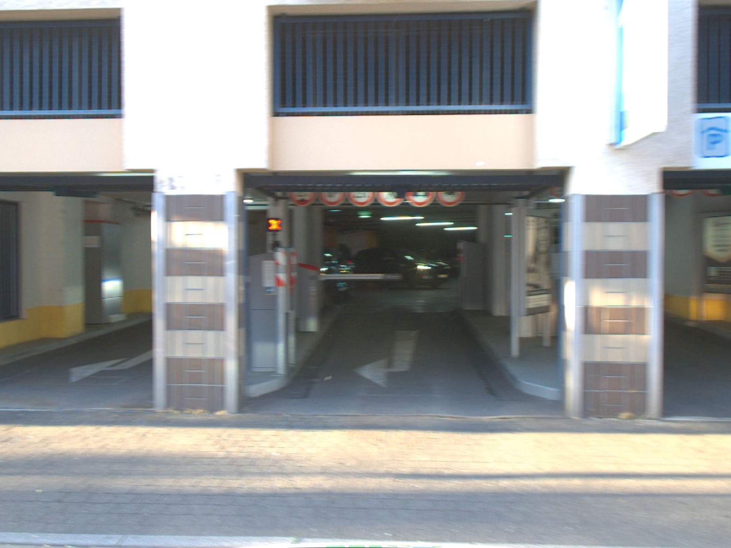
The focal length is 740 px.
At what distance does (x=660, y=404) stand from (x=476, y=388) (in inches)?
82.6

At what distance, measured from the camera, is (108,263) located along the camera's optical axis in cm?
1418

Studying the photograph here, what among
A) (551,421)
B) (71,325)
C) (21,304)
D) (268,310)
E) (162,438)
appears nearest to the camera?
(162,438)

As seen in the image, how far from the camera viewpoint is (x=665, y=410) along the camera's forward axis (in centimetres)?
694

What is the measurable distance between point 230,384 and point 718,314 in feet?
33.2

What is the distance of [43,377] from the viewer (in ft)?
30.0

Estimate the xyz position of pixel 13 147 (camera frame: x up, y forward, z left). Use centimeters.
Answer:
(122, 732, 353)

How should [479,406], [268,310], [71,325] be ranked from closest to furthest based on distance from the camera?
[479,406], [268,310], [71,325]

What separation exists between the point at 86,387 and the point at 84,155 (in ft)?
8.87

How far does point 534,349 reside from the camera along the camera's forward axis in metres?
10.5

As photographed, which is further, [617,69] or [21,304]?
[21,304]

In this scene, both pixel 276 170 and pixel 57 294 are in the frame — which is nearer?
pixel 276 170

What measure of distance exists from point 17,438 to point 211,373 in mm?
1774

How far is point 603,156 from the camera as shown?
690 centimetres

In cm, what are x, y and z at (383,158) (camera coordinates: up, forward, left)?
(107, 719, -17)

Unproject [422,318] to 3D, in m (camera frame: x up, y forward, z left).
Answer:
(-0.87, 15.43, -1.18)

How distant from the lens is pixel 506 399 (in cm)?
787

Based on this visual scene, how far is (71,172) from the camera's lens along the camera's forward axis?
7.28 metres

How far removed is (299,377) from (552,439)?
3569 millimetres

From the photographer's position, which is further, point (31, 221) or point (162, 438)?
point (31, 221)

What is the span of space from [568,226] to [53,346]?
813cm

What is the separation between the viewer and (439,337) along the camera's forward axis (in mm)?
12578

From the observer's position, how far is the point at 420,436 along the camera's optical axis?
6.31 m
